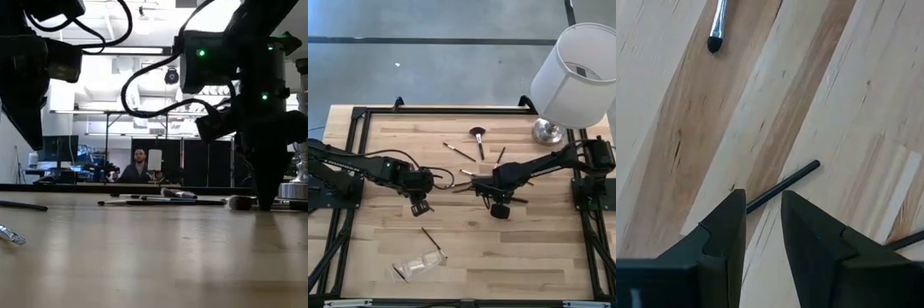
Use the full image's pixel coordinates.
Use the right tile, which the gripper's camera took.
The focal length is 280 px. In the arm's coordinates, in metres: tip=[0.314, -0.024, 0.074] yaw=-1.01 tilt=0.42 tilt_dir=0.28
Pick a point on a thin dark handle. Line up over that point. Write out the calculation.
Thin dark handle: pixel (796, 175)
Spot straight below the gripper: (745, 191)
Error right in the image ≈ 0.033 m
Error up in the image ≈ 0.010 m
Image right, in the arm's axes = (cos(yaw), sin(yaw)) = (cos(-1.01), sin(-1.01)) = (0.532, -0.847)
Image up, in the arm's axes = (-sin(yaw), cos(yaw)) = (0.847, 0.532)
Move = error right * image right + error up * image up = 0.033 * (0.532, -0.847) + 0.010 * (0.847, 0.532) = (0.026, -0.023) m
New position = tip + move = (0.314, -0.024) + (0.026, -0.023) = (0.340, -0.047) m
Distance to move = sqrt(0.026^2 + (-0.023)^2) = 0.035 m
Lined up to begin with (within 0.02 m)? 0.035 >= 0.02, so no
